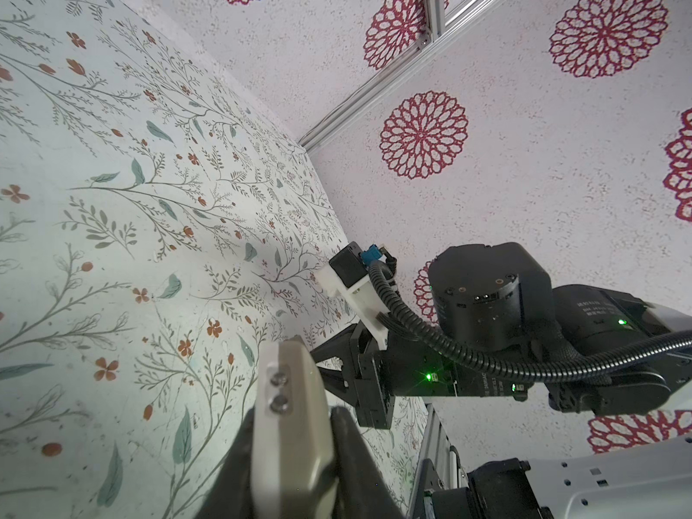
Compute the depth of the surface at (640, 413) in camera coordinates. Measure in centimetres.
The depth is 23 cm.

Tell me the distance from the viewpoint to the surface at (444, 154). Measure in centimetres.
Roughly 77 cm from the viewpoint.

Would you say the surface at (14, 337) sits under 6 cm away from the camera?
No

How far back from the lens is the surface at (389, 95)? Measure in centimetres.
It's 82 cm away.

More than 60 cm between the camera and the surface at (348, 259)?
No

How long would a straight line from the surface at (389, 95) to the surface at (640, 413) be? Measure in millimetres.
I'd say 784 mm.

